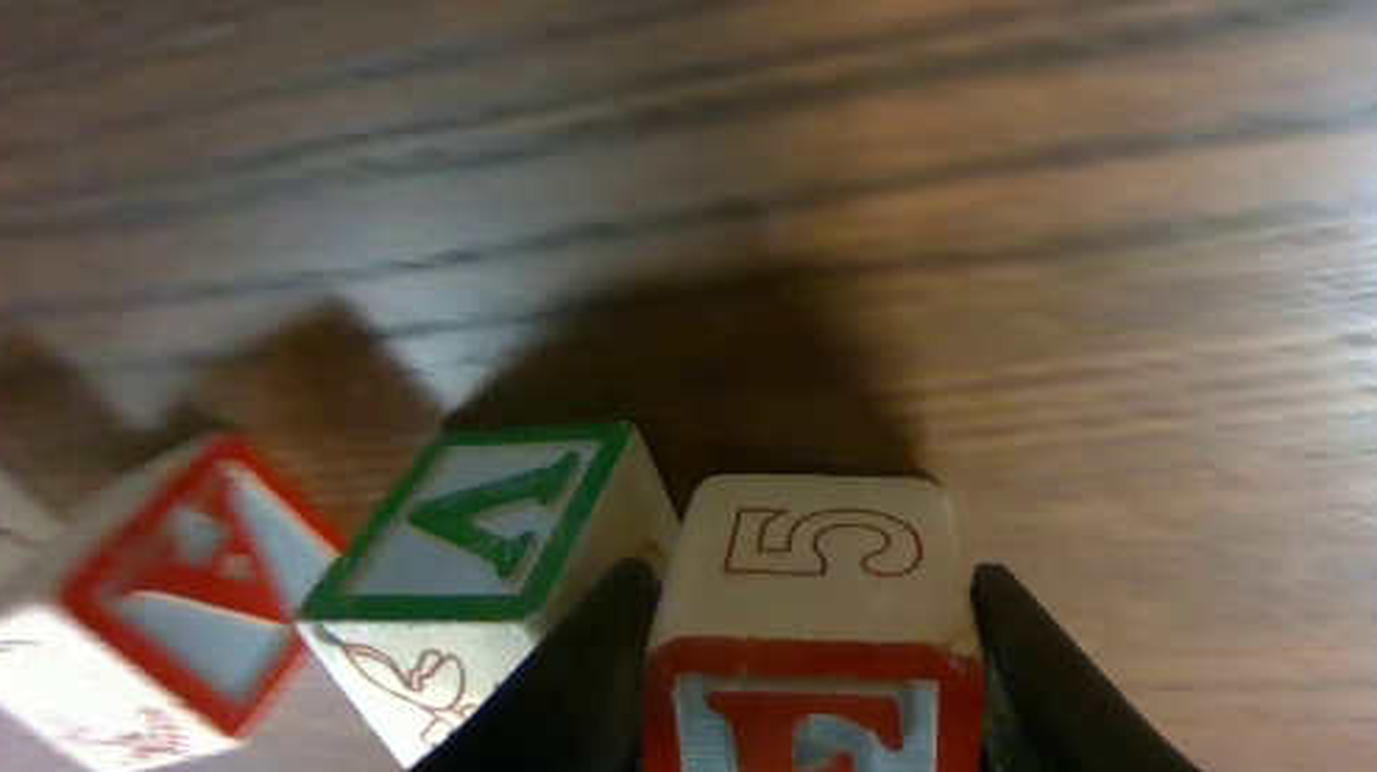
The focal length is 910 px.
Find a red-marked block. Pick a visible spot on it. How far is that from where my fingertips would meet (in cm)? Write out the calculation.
Where the fingertips would meet: at (804, 608), depth ≈ 9.5 cm
Red-marked block: at (818, 645), depth ≈ 7.4 cm
Ahead = object depth - fingertip depth = 7.4 - 9.5 = -2.1 cm
Right of the fingertips ≈ 0.1 cm
Down from the fingertips ≈ -0.5 cm
Total distance = √(ahead² + right² + down²) = √((-2.1)² + 0.1² + (-0.5)²) = 2.2 cm
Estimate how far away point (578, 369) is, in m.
0.11
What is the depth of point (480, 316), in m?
0.10
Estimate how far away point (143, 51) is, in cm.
9.3
